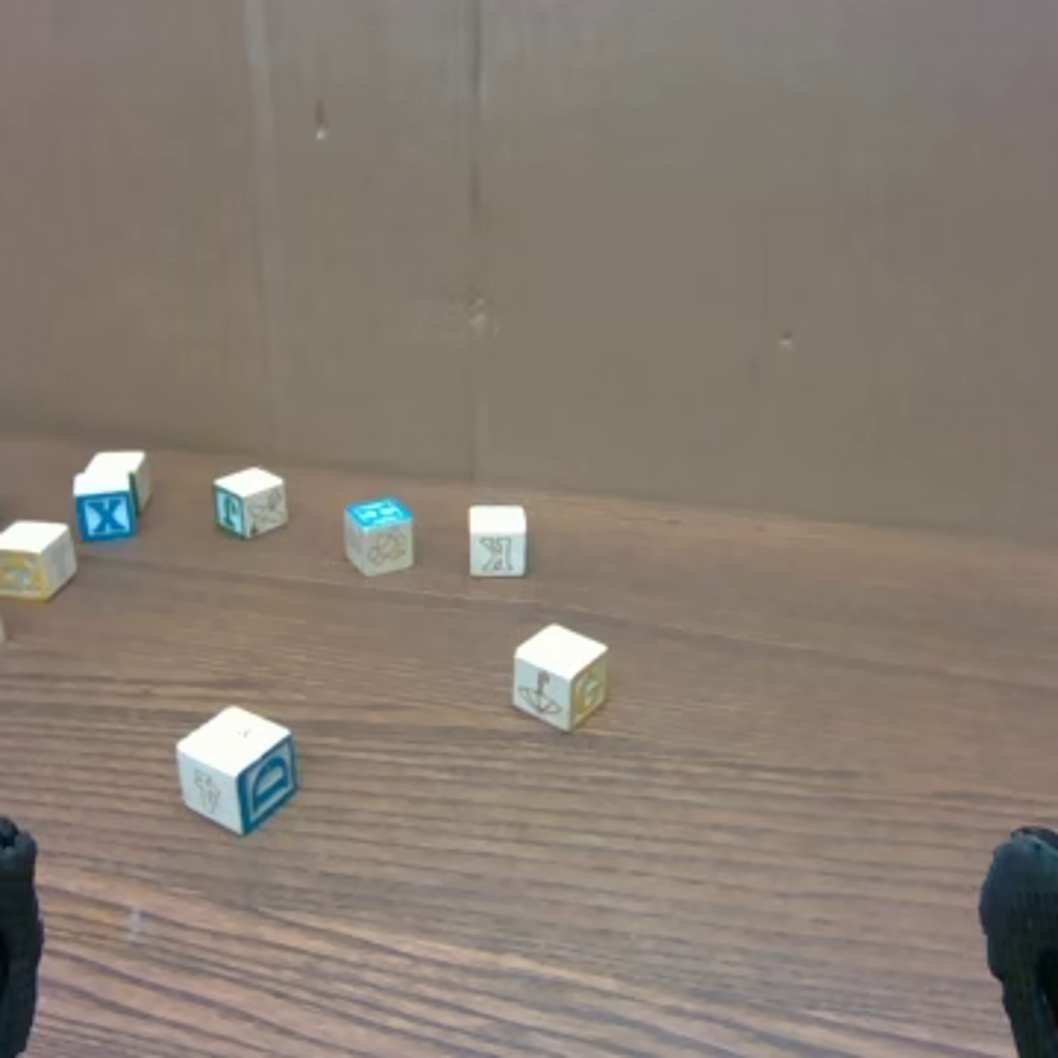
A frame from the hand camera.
Does a leftward nudge carry the block at column 236, row 765 away from the centre or toward the centre of the image? Return JSON.
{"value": "away from the centre"}
To set a sponge in the same half of the image as the block at column 236, row 765, should the robot put it in the left or right half? Return JSON.
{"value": "left"}
